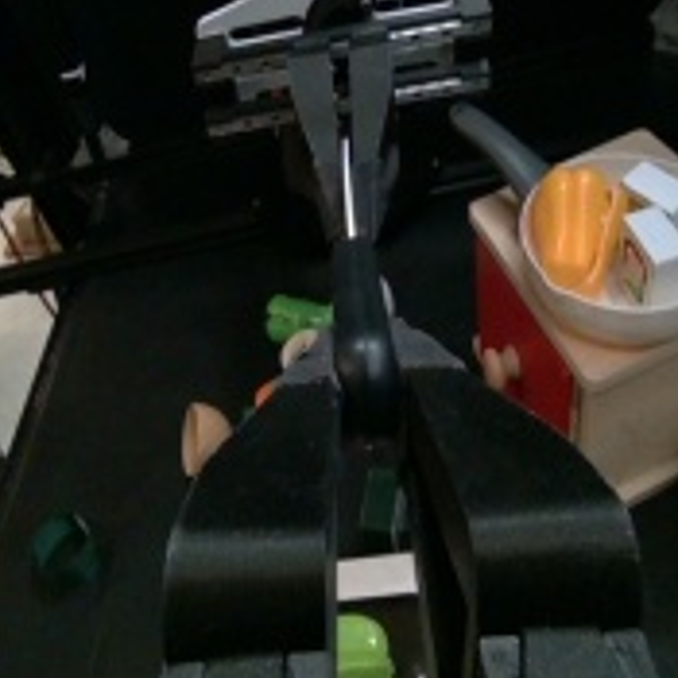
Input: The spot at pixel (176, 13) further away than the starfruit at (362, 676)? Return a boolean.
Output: True
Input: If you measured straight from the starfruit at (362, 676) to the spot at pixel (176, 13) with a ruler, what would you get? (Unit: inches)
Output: 21.9
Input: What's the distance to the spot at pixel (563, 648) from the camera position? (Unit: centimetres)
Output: 7.2
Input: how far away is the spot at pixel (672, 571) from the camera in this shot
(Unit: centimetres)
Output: 35.9
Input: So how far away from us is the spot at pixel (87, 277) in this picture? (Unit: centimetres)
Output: 65.1
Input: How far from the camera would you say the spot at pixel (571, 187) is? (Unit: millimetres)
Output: 326
